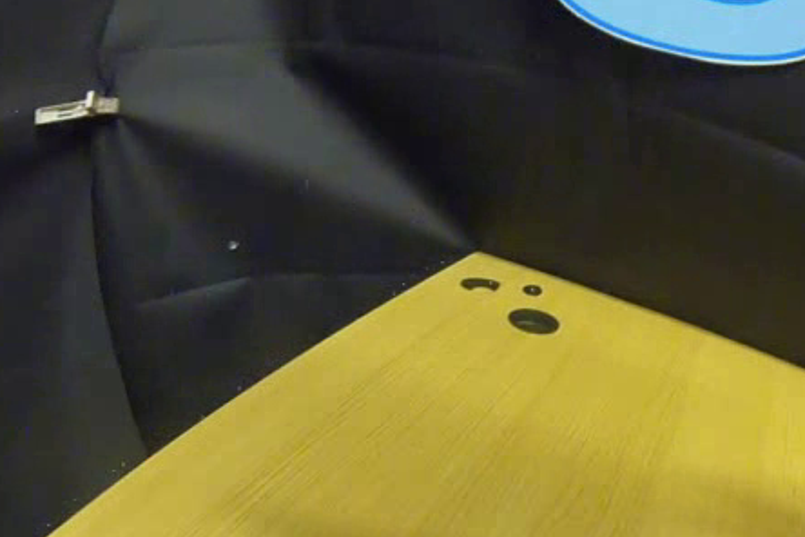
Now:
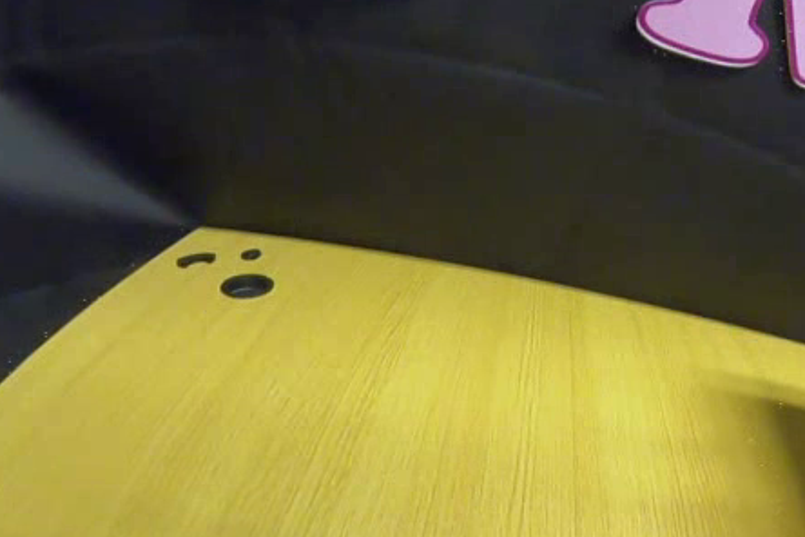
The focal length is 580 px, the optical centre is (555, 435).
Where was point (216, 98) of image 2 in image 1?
[526, 134]
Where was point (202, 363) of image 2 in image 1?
[495, 388]
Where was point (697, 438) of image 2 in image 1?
out of view
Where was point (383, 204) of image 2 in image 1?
[673, 267]
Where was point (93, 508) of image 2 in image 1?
[382, 506]
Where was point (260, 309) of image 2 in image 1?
[549, 346]
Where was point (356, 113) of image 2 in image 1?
[666, 177]
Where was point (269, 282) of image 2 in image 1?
[553, 321]
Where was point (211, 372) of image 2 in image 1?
[505, 399]
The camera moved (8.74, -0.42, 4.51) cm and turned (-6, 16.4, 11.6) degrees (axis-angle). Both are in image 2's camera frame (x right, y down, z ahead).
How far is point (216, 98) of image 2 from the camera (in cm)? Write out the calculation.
Match in image 1: (526, 134)
Lens distortion: too large to triangulate
Depth by eye: about 42.0 cm
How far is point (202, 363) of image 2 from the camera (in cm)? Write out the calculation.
Match in image 1: (495, 388)
Lens distortion: too large to triangulate
Depth by eye: about 41.3 cm
